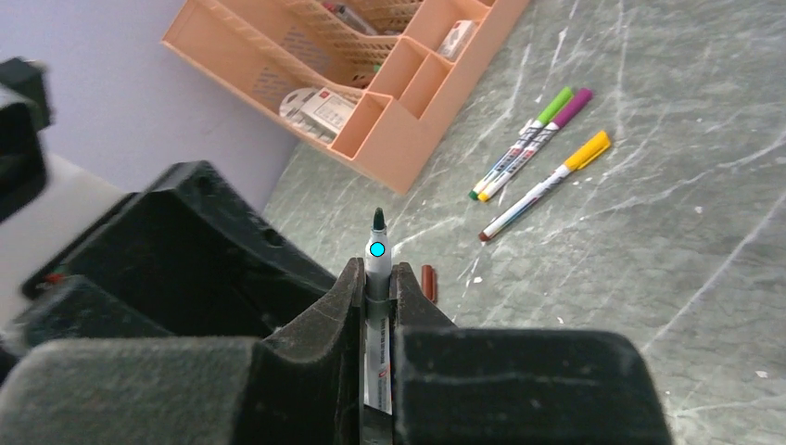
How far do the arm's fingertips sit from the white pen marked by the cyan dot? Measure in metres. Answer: 0.026 m
